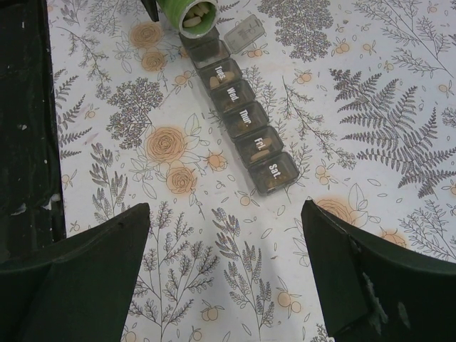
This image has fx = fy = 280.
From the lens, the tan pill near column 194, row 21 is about 27 cm away.
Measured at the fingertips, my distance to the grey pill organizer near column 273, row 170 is 10 cm.
